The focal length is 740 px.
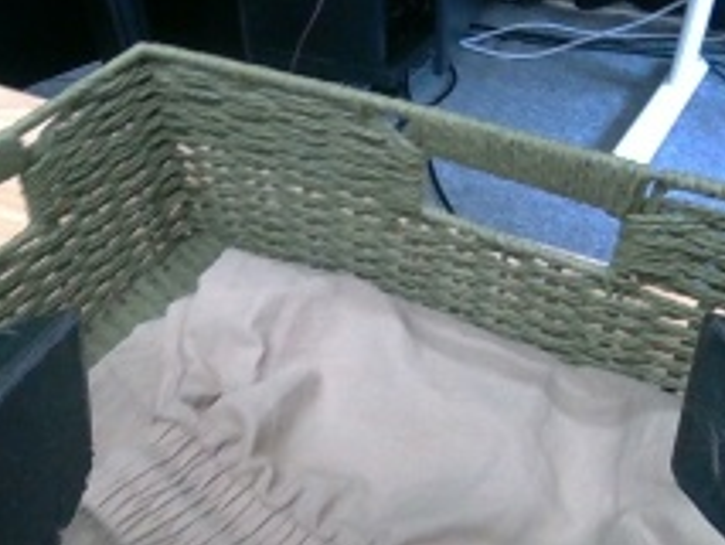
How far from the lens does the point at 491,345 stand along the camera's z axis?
0.318 meters

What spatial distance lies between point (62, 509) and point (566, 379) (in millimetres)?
251

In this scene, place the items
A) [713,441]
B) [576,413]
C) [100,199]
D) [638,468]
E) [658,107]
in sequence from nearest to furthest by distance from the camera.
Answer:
[713,441] < [638,468] < [576,413] < [100,199] < [658,107]

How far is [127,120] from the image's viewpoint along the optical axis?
352 mm

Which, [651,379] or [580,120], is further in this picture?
[580,120]

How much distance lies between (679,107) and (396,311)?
1.522 meters

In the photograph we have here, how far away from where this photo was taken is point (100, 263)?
361 mm

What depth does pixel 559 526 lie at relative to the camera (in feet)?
0.800

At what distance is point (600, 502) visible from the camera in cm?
25.3

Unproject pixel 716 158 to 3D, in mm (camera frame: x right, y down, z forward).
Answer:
(700, -224, 1540)

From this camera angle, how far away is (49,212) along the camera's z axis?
0.327 m

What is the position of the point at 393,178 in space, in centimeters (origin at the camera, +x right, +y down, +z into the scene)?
(1.2, -3.8, 31.2)

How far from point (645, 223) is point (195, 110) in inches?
8.20

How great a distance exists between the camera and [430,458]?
27.1 cm

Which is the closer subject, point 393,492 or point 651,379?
point 393,492

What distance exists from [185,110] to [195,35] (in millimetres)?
1345

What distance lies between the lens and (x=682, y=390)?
0.979 ft

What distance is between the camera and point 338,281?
13.28 inches

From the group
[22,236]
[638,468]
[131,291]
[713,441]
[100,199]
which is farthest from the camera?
[131,291]

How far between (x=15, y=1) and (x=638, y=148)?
48.91 inches

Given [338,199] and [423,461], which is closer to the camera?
[423,461]

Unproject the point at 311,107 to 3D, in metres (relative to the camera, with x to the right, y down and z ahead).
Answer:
(-0.022, -0.069, 0.313)

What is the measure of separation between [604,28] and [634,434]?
188.7cm
